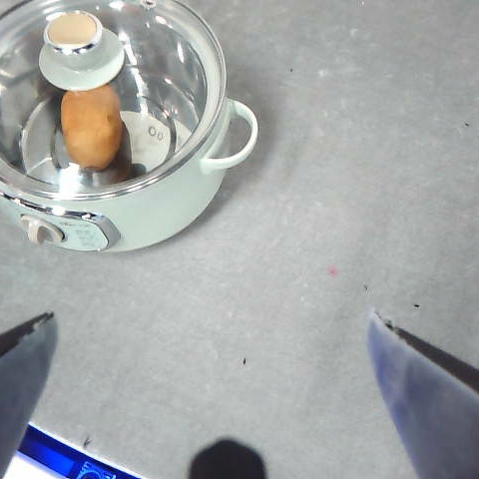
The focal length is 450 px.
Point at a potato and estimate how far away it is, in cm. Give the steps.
Position in the image: (91, 124)
Endpoints: (63, 133), (121, 124)
Size in the image = sqrt((121 - 63)^2 + (133 - 124)^2) = 59 px
Real size ≈ 5.6 cm
Depth = focal length * real size / size in the image = 450 * 5.6 / 59 = 42.7 cm
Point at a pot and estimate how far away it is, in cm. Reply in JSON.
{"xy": [109, 205], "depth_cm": 37.1}
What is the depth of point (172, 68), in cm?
47.5
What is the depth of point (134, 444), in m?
0.419
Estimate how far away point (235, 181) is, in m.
0.524
